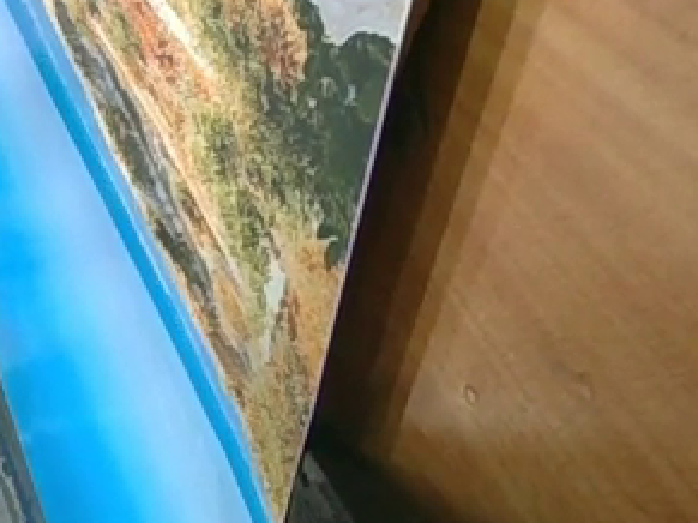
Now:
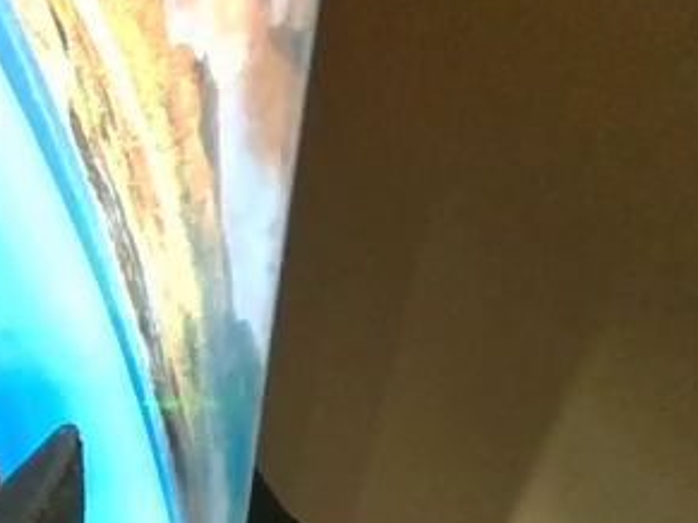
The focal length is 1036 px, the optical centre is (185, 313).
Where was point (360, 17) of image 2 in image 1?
out of view
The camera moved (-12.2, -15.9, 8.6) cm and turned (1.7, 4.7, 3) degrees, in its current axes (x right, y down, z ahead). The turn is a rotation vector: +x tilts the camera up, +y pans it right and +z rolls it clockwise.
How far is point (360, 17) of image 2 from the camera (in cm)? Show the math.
Same point in image 1: out of view, so can't triangulate
Depth ≈ 14.2 cm
